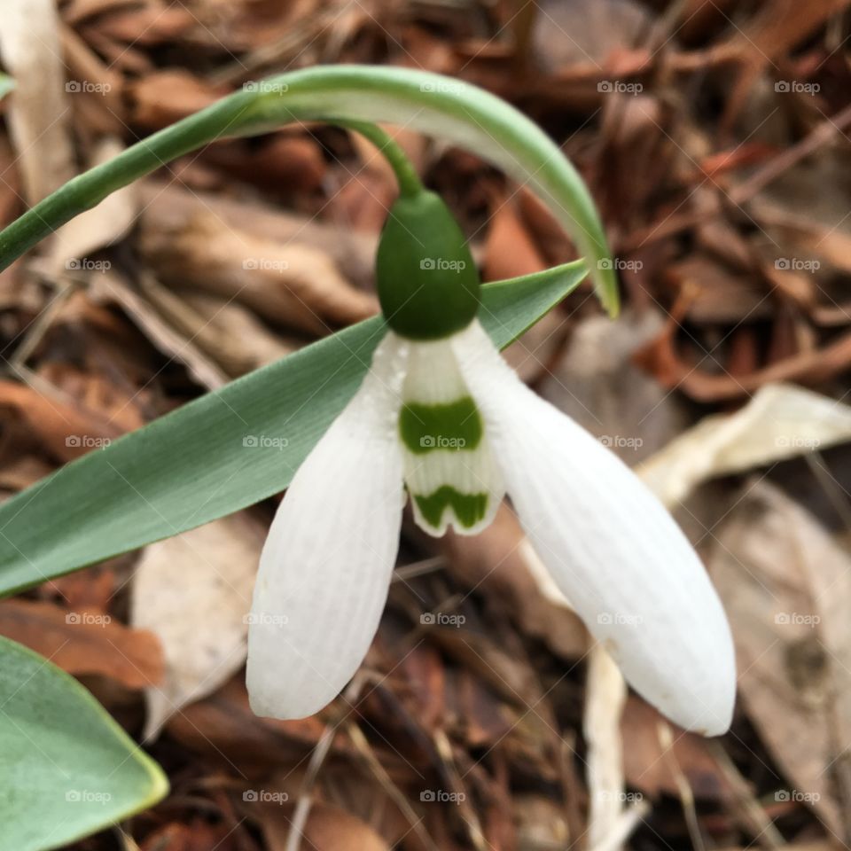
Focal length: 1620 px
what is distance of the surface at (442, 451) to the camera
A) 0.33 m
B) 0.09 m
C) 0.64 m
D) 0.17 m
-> B)
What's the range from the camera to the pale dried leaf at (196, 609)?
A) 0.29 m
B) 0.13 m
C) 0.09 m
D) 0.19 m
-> B)
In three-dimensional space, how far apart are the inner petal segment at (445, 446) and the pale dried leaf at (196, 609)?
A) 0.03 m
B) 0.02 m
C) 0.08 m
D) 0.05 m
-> D)
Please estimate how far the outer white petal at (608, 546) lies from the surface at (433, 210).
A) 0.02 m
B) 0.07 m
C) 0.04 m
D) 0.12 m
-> A)
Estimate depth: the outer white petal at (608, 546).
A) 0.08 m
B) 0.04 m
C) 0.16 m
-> A)
